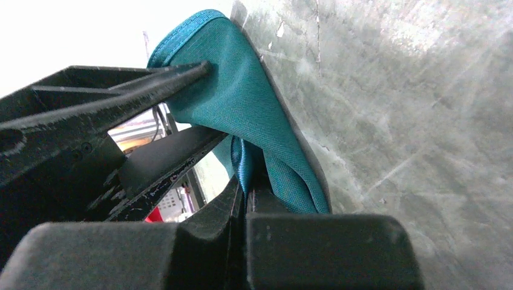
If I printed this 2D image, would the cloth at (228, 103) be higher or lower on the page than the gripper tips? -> Higher
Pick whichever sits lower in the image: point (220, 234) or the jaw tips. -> Point (220, 234)
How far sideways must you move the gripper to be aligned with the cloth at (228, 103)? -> Left by 0.8 cm
